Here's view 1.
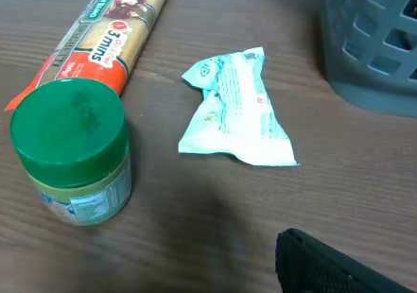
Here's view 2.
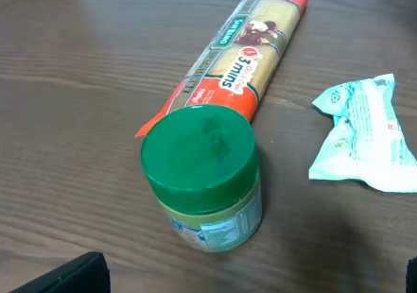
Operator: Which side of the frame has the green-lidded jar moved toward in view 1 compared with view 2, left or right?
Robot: left
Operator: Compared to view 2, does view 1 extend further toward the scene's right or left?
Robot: right
